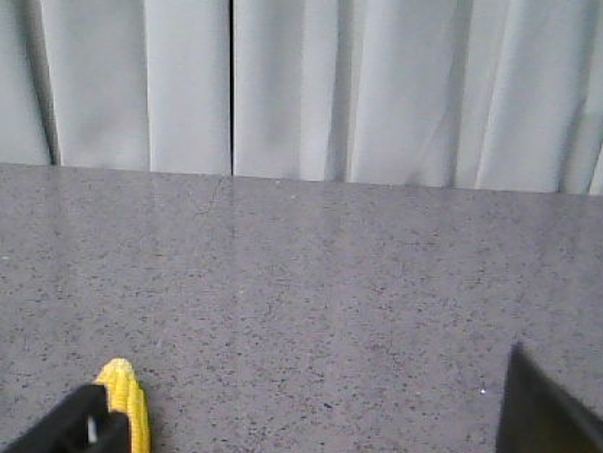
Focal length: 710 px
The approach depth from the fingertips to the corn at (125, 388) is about twenty-six centimetres.
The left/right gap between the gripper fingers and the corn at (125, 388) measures ten centimetres to the left.
